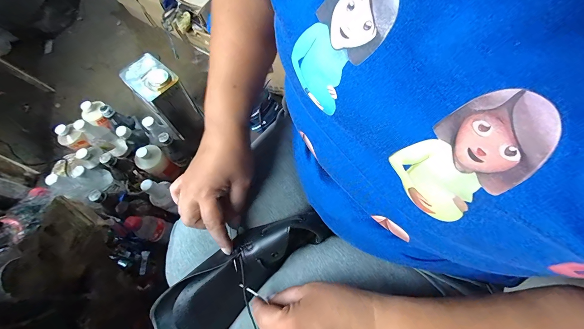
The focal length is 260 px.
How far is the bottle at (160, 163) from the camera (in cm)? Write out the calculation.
Edges: (138, 148), (172, 181)
Real span ≈ 13.9 cm
Span in pixels = √((172 − 138)² + (181 − 148)²) = 47 px
Distance from the camera = focal length × real span / span in pixels = 260 × 13.9 / 47 = 76.9 cm
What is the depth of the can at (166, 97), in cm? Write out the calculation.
Edges: (126, 66), (200, 138)
Real span ≈ 32.2 cm
Span in pixels = √((200 − 126)² + (138 − 66)²) = 103 px
Distance from the camera = focal length × real span / span in pixels = 260 × 32.2 / 103 = 81.3 cm
